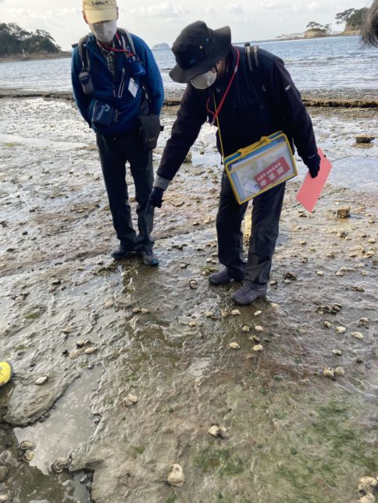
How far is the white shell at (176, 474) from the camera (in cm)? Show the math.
Edge pixels: (175, 463), (175, 486)
Real size: about 13.4 cm
Apparent size = 486 - 463 = 23 px
Focal length: about 380 px
Depth = focal length * real size / apparent size = 380 * 13.4 / 23 = 221.4 cm
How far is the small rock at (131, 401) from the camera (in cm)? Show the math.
Edge pixels: (122, 400), (138, 400)
Real size: about 11.4 cm
Apparent size = 138 - 122 = 16 px
Depth = focal length * real size / apparent size = 380 * 11.4 / 16 = 270.8 cm
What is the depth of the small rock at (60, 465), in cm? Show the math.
Edge pixels: (51, 465), (69, 465)
Real size: about 11.2 cm
Apparent size = 69 - 51 = 18 px
Depth = focal length * real size / apparent size = 380 * 11.2 / 18 = 236.4 cm
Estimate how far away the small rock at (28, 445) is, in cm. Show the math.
Edge pixels: (19, 446), (35, 445)
Real size: about 10.7 cm
Apparent size = sqrt((35 - 19)^2 + (446 - 445)^2) = 16 px
Depth = focal length * real size / apparent size = 380 * 10.7 / 16 = 254.1 cm
